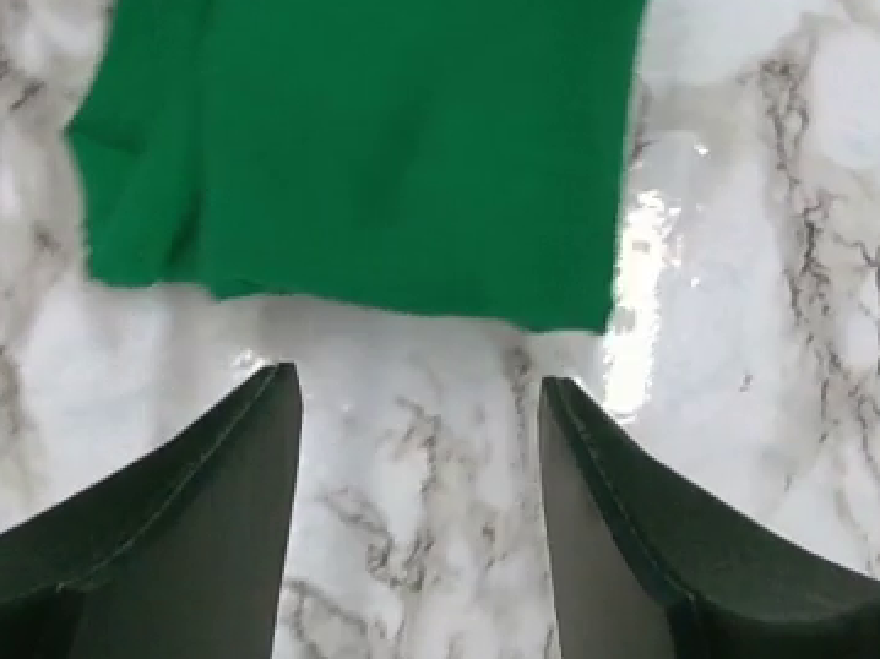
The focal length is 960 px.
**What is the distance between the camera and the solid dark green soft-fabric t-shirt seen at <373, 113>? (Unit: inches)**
7.6

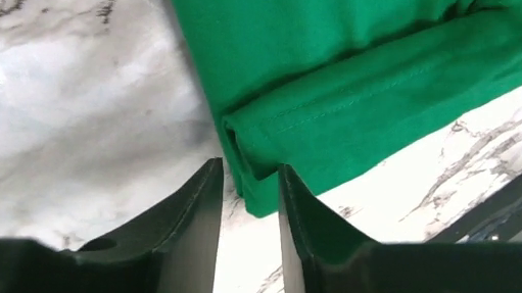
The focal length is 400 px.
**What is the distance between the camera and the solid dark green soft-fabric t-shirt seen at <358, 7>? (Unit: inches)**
5.9

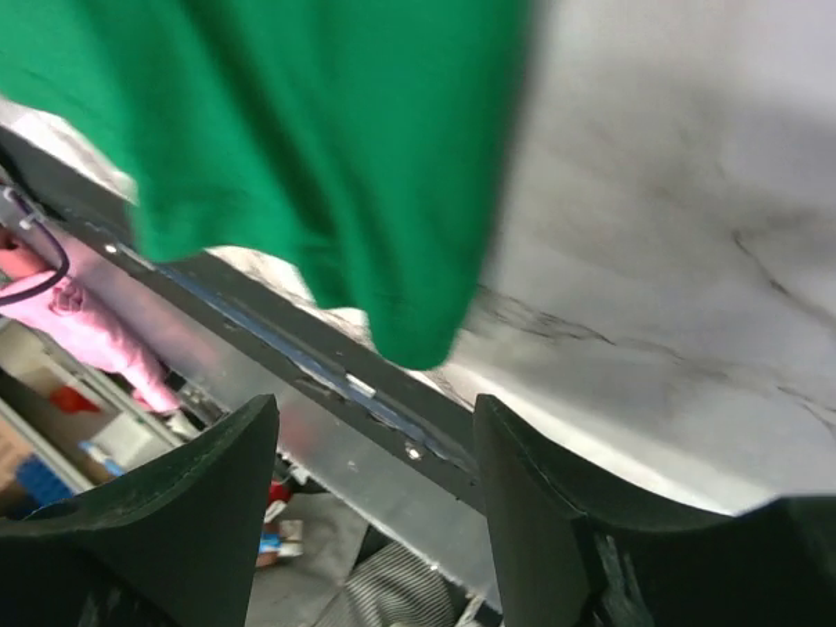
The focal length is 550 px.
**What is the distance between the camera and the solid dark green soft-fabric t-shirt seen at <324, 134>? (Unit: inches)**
4.2

